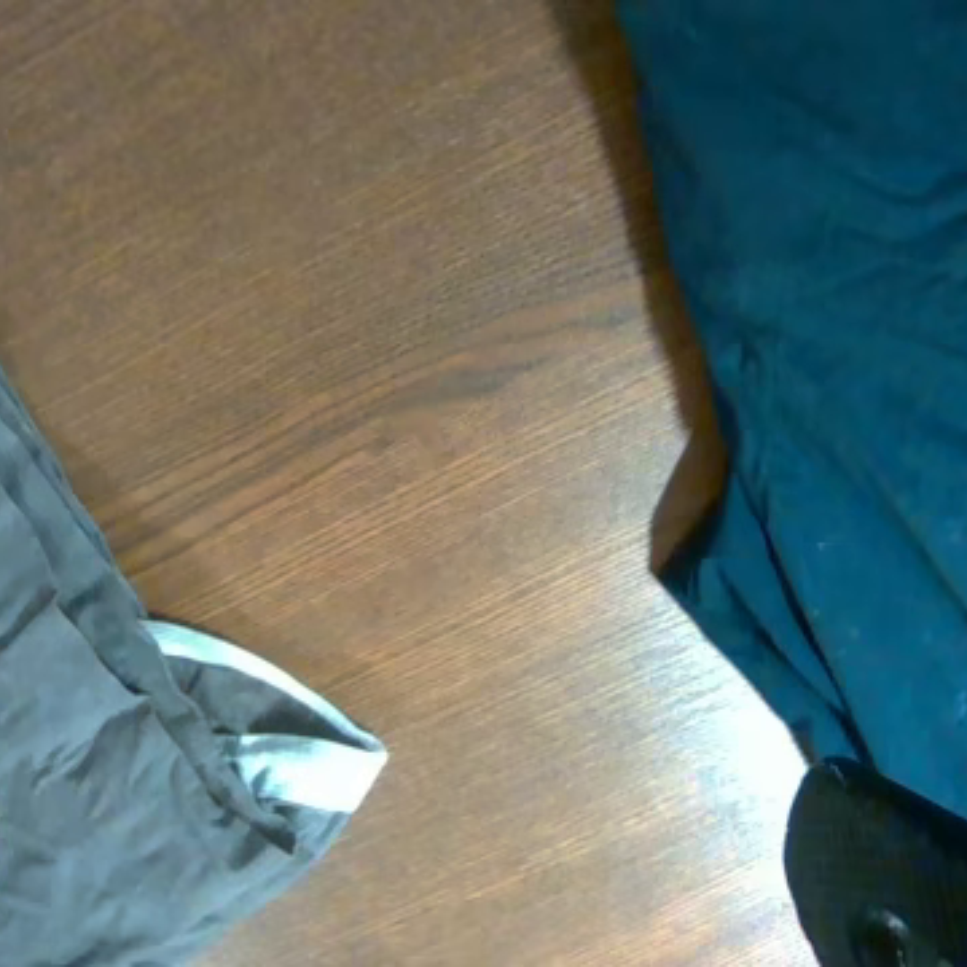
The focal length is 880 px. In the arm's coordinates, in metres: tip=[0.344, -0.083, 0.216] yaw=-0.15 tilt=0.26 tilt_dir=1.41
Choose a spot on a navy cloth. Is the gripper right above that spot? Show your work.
Navy cloth: at (952, 170)
Going straight down, the gripper lands at: (388, 471)
Offset right in the picture ~ 0.172 m
Offset up in the picture ~ 0.100 m
Picture right, in the arm's axes = (cos(yaw), sin(yaw)) = (cos(-0.15), sin(-0.15)) = (0.989, -0.149)
Picture up, in the arm's axes = (-sin(yaw), cos(yaw)) = (0.149, 0.989)
Move = offset right * picture right + offset up * picture up = 0.172 * (0.989, -0.149) + 0.100 * (0.149, 0.989) = (0.185, 0.073) m
Goal = tip + move = (0.344, -0.083) + (0.185, 0.073) = (0.529, -0.010) m
Distance to move = sqrt(0.185**2 + 0.073**2) = 0.199 m
Lined up (within 0.02 m)? 0.199 >= 0.02, so no
